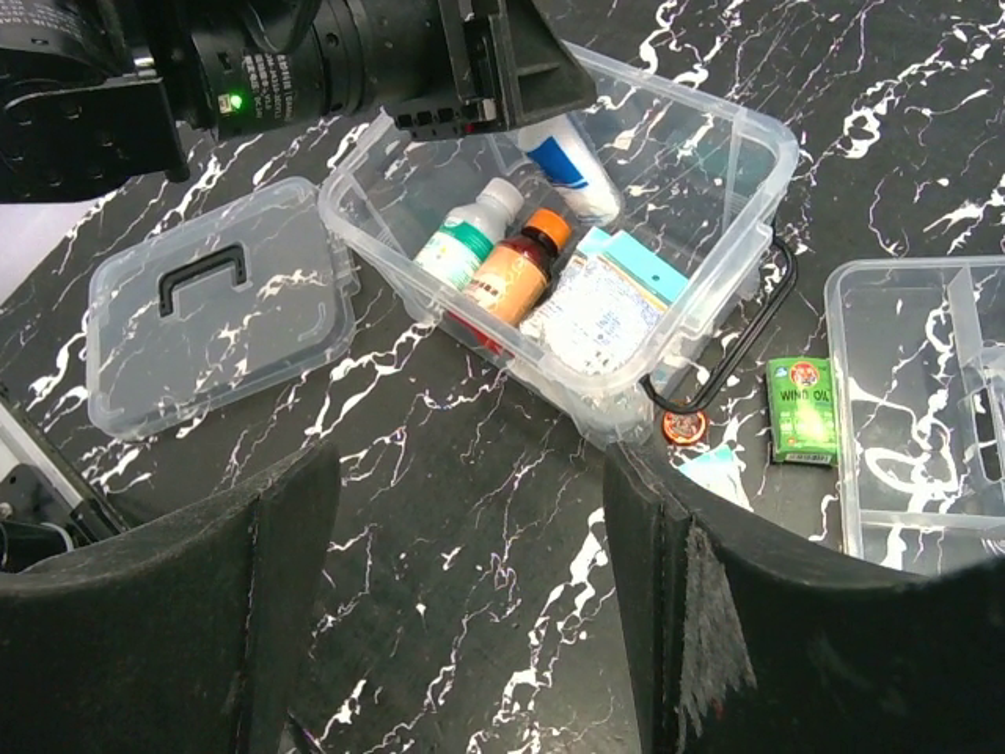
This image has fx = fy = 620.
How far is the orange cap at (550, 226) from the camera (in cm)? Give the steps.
True size ≈ 2.8 cm
Edge pixels: (535, 215), (569, 240)
Apparent size = √((569 − 535)² + (240 − 215)²) = 42 px
Depth = focal length × true size / apparent size = 620 × 2.8 / 42 = 41.3 cm
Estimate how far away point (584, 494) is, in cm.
37.2
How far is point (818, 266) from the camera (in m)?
0.388
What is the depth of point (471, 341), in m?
0.421
